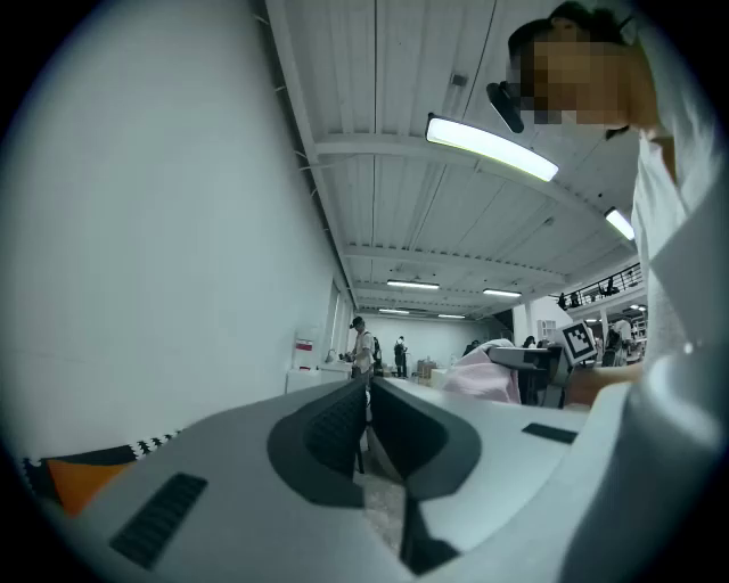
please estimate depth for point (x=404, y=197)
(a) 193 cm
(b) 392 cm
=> a
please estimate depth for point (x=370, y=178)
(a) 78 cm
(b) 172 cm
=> b
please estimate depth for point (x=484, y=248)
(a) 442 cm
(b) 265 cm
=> b
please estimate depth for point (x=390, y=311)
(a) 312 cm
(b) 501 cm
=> b
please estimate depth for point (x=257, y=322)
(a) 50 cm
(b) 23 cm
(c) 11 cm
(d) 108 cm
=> d
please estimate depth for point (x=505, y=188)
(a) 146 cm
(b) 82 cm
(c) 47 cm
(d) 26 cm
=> a
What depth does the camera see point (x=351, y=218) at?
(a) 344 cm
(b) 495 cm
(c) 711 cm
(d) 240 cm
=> d
